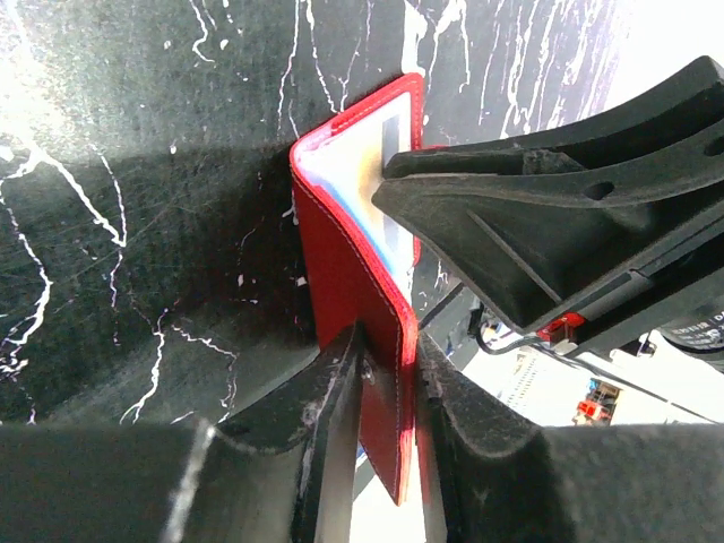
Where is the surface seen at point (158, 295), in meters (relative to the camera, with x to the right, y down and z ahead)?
(-0.056, 0.007, 0.139)

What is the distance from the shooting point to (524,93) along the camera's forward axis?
13.14 inches

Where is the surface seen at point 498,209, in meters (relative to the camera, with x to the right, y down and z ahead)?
(0.049, -0.022, 0.173)

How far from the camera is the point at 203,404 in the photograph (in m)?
0.174

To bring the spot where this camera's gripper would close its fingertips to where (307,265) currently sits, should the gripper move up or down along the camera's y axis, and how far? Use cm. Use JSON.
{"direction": "up", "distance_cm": 2.1}

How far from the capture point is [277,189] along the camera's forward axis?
0.535 feet

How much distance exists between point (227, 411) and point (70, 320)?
0.266 feet

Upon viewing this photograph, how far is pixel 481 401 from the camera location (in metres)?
0.087

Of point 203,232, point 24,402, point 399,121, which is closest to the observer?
point 24,402

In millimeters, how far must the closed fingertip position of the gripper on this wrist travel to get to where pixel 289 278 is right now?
54

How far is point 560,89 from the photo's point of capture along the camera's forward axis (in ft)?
1.351

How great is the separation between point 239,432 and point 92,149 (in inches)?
2.89

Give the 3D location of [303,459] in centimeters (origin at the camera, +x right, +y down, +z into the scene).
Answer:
(-0.8, 2.5, 6.4)

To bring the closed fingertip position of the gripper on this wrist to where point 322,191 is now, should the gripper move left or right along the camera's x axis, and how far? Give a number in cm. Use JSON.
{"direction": "left", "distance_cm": 1.8}

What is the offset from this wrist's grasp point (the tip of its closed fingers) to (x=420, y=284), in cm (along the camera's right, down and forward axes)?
(3.1, -1.1, 16.0)

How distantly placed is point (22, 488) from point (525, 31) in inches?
12.93

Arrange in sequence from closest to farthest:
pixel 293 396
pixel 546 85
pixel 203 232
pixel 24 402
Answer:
1. pixel 293 396
2. pixel 24 402
3. pixel 203 232
4. pixel 546 85

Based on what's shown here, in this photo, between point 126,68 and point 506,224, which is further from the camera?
point 506,224

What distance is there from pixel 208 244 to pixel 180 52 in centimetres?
5.3

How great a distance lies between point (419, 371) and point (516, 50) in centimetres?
25.0

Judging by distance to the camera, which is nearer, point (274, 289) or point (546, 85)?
point (274, 289)

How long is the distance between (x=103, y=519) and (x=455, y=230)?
16.6cm

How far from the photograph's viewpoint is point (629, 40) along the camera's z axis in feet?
1.959

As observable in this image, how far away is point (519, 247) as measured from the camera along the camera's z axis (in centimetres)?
17.7

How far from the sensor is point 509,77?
0.300 m

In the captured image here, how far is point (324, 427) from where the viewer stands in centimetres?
7.9

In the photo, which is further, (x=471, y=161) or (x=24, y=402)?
(x=471, y=161)
